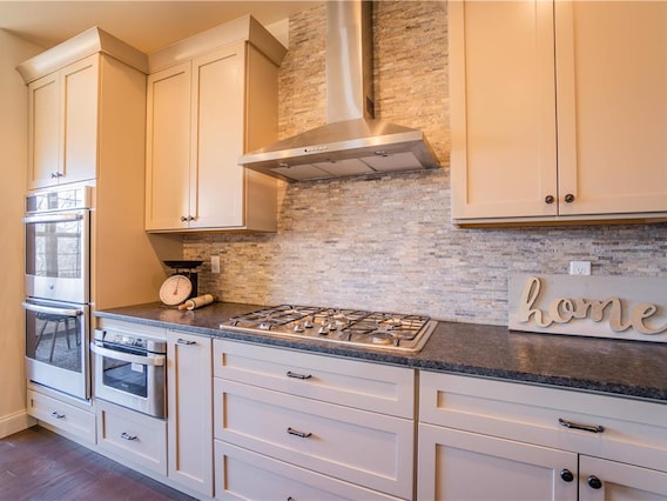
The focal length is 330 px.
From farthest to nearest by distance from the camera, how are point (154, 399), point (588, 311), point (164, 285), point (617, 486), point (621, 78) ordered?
point (164, 285) > point (154, 399) > point (588, 311) > point (621, 78) > point (617, 486)

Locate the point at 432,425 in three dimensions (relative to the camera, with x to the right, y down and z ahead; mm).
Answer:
(359, 630, 1203)

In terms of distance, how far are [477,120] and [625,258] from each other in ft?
3.01

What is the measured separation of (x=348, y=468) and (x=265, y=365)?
1.77 feet

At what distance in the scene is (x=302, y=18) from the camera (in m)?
2.25

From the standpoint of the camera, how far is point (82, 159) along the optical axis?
2.20 meters

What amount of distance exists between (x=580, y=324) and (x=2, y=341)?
11.7 ft

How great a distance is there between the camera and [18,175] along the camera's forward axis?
8.01 feet

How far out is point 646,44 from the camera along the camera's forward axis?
122 centimetres

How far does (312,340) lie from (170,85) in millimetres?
2022

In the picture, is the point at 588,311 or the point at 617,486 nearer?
the point at 617,486

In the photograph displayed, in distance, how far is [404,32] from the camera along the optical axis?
1.94 metres

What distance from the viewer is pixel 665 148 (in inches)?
47.5

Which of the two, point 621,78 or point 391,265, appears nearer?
point 621,78

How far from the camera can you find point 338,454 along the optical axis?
137 cm

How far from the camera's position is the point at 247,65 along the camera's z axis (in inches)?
80.2

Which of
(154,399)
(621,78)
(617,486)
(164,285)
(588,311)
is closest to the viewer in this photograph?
(617,486)

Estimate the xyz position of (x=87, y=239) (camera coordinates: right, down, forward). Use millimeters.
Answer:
(-1528, -69, 2105)

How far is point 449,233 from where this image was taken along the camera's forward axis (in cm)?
181

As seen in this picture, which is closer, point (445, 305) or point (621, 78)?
point (621, 78)

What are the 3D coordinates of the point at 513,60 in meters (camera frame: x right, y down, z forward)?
(0.76, -0.80, 1.41)

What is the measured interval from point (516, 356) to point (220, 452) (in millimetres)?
1417

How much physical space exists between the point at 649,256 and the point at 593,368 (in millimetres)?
751
